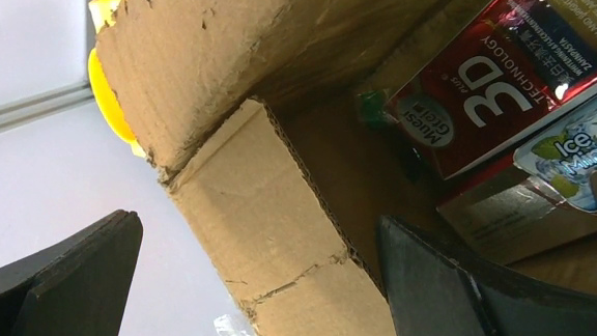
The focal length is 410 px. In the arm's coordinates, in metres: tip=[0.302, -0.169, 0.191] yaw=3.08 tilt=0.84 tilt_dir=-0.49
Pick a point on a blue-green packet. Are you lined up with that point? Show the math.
Blue-green packet: pixel (561, 155)
Where the gripper would land, going straight down: (275, 205)
Error right in the image ≈ 0.068 m
Error up in the image ≈ 0.003 m
Image right, in the arm's axes = (cos(yaw), sin(yaw)) = (cos(3.08), sin(3.08)) = (-0.998, 0.062)
Image up, in the arm's axes = (-sin(yaw), cos(yaw)) = (-0.062, -0.998)
Move = error right · image right + error up · image up = 0.068 · (-0.998, 0.062) + 0.003 · (-0.062, -0.998) = (-0.068, 0.001) m
Goal = tip + move = (0.302, -0.169) + (-0.068, 0.001) = (0.234, -0.168) m
Distance to move = √((-0.068)² + 0.001²) = 0.068 m
Lined up (within 0.02 m)? 0.068 ≥ 0.02, so no
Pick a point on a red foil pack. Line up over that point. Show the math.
Red foil pack: pixel (519, 66)
Where the gripper would land, going straight down: (275, 205)
Error right in the image ≈ 0.040 m
Error up in the image ≈ 0.038 m
Image right, in the arm's axes = (cos(yaw), sin(yaw)) = (cos(3.08), sin(3.08)) = (-0.998, 0.062)
Image up, in the arm's axes = (-sin(yaw), cos(yaw)) = (-0.062, -0.998)
Move = error right · image right + error up · image up = 0.040 · (-0.998, 0.062) + 0.038 · (-0.062, -0.998) = (-0.042, -0.035) m
Goal = tip + move = (0.302, -0.169) + (-0.042, -0.035) = (0.260, -0.204) m
Distance to move = √((-0.042)² + (-0.035)²) = 0.055 m
Lined up to begin with (within 0.02 m)? 0.055 ≥ 0.02, so no
